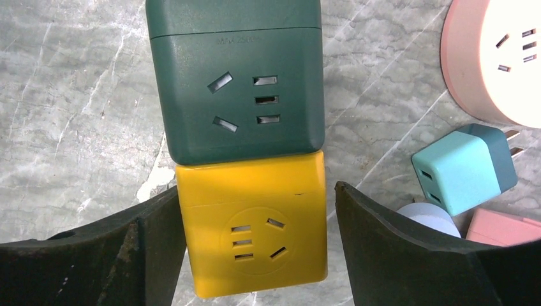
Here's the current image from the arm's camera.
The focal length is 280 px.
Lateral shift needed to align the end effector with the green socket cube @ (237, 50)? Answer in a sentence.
The side-to-side move that centers the gripper on the green socket cube @ (237, 50) is 0.006 m to the left.
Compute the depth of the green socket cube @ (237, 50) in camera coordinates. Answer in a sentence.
In camera coordinates, the green socket cube @ (237, 50) has a depth of 0.087 m.
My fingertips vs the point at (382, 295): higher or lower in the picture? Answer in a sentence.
In the picture, the fingertips appear higher than the point at (382, 295).
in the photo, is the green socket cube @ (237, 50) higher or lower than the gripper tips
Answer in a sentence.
In the photo, the green socket cube @ (237, 50) appears higher than the gripper tips.
